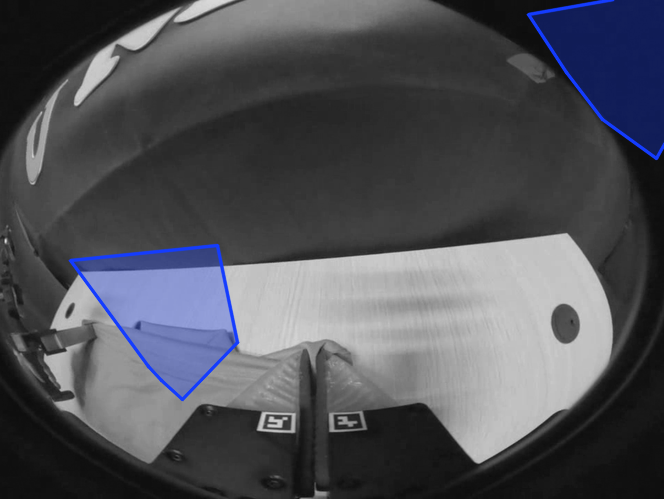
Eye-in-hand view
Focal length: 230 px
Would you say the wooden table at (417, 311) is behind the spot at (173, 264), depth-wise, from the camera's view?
No.

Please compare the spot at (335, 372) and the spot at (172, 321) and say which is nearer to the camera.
spot at (335, 372)

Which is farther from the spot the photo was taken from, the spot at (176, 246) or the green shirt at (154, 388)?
spot at (176, 246)

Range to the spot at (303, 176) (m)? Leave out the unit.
0.173

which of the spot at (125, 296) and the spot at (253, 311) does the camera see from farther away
spot at (125, 296)

